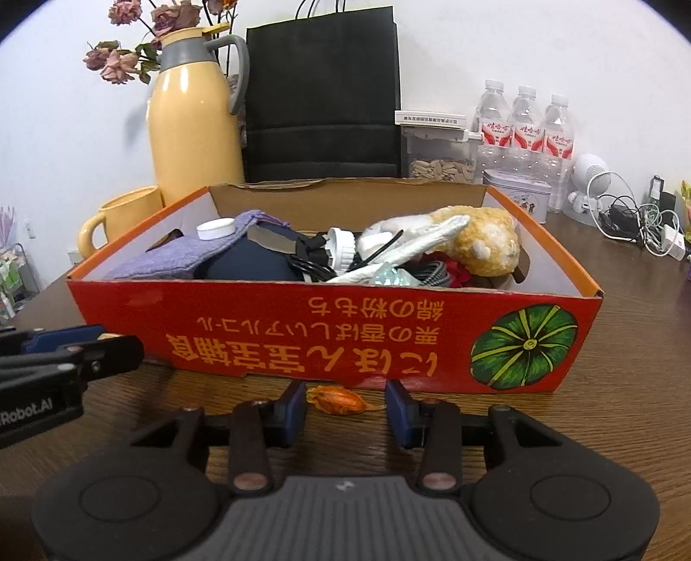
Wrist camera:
Comparing how far the spot at pixel (122,395) and the spot at pixel (356,151) are from the camera, the farther is the spot at pixel (356,151).
The depth of the spot at pixel (604,205) is 0.442 m.
As for the spot at pixel (297,453) and the spot at pixel (557,125), the farther away is the spot at pixel (557,125).
Judging by eye, the spot at pixel (604,423) is 0.138 m from the camera.
The picture puts the spot at pixel (297,326) at a depth of 0.146 m.
The segment joining the spot at pixel (297,453) and the spot at pixel (604,423) has a length of 0.180 m.
The straight-line distance between the spot at pixel (356,151) and the spot at pixel (122,395) is 0.447 m.
